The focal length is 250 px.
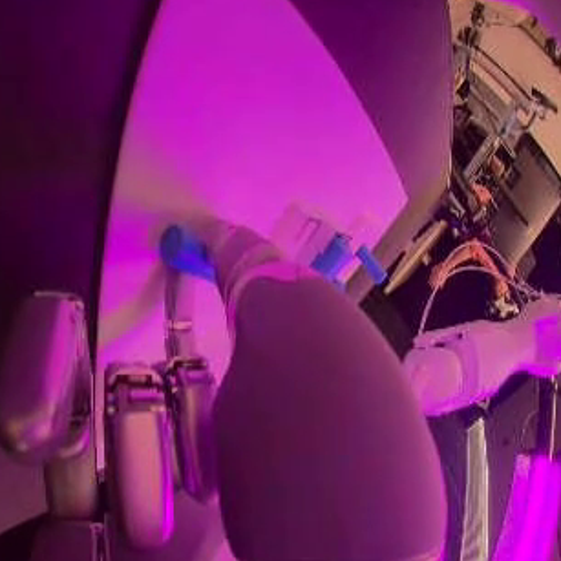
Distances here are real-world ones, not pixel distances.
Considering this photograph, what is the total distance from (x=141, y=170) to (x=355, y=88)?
0.120m

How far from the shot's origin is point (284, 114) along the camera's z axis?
10.9 centimetres

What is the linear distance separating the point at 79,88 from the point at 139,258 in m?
0.063

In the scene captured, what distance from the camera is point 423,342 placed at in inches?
15.98

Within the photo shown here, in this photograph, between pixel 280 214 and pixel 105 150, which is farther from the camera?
pixel 280 214

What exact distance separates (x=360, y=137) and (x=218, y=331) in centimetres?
16.1

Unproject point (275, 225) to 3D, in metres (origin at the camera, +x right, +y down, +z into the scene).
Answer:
(-0.003, -0.028, 0.160)

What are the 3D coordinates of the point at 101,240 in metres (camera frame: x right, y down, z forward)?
(-0.070, -0.016, 0.081)

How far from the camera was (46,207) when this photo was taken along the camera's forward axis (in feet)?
0.188

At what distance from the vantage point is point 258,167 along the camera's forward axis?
11.9cm

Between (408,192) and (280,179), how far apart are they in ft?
0.910

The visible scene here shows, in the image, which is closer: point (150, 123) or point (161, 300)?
point (150, 123)

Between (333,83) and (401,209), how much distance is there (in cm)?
29.5

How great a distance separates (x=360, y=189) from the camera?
0.709ft

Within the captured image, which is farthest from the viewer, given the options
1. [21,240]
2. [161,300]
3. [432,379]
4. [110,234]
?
[432,379]

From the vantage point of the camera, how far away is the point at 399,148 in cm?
21.9

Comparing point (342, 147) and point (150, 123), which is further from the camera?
point (342, 147)

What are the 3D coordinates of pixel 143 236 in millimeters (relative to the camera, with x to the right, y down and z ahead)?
(-57, -17, 93)

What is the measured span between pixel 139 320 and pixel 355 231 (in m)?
0.227

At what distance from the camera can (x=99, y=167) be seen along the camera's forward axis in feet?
0.218

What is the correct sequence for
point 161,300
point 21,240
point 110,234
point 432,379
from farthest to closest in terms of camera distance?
point 432,379
point 161,300
point 110,234
point 21,240

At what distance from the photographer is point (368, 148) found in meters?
0.180

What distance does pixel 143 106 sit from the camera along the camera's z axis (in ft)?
0.213
